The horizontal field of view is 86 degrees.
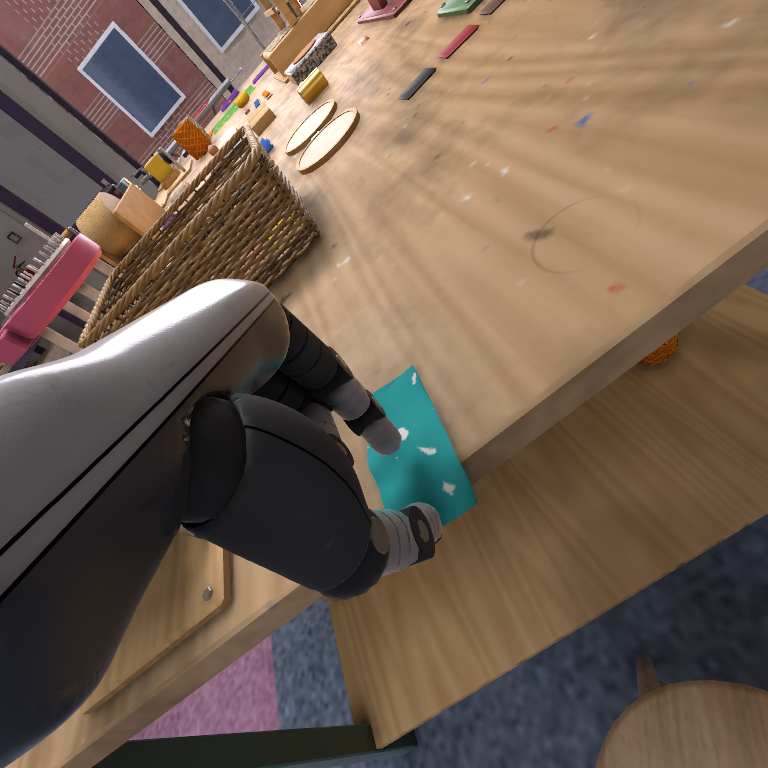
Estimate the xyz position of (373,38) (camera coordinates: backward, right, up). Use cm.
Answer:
(-97.8, -2.5, 82.1)

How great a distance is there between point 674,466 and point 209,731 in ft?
5.143

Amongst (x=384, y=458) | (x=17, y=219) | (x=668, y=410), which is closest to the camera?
(x=384, y=458)

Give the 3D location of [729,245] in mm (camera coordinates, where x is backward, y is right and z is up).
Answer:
(-219, 184, 74)

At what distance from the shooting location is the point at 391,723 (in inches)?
33.71

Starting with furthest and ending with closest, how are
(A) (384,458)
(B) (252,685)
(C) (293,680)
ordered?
(B) (252,685) > (C) (293,680) > (A) (384,458)

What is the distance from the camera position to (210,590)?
31.1 centimetres

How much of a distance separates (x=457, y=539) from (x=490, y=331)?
0.795 m

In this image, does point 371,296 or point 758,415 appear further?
point 758,415

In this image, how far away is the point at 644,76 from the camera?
1.072 ft

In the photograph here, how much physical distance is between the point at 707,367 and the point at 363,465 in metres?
0.857

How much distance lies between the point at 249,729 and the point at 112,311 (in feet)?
4.405

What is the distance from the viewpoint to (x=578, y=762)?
2.545ft

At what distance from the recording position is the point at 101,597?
70mm

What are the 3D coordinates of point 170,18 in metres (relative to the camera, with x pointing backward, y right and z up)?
(-3.211, -1.666, 2.852)

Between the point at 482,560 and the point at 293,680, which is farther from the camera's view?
the point at 293,680

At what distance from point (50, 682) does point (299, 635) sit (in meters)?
1.459

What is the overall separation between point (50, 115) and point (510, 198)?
4.509 meters

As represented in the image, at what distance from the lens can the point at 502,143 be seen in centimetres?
40.4

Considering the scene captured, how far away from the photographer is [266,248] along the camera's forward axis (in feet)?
1.779

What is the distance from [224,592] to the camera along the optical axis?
311 millimetres

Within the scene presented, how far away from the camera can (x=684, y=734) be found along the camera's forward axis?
413mm

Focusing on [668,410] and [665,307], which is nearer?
[665,307]
